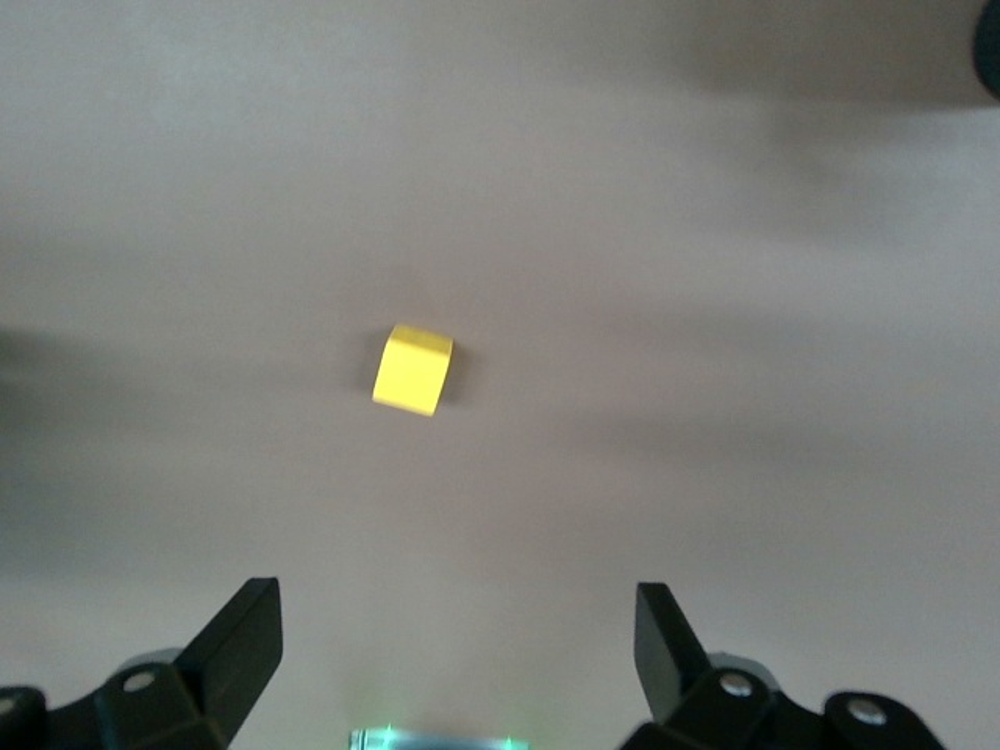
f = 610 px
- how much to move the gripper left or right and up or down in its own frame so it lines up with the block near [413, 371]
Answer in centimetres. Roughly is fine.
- Move 6cm left and 3cm up.
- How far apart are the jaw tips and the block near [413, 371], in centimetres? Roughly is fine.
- It measures 31cm.
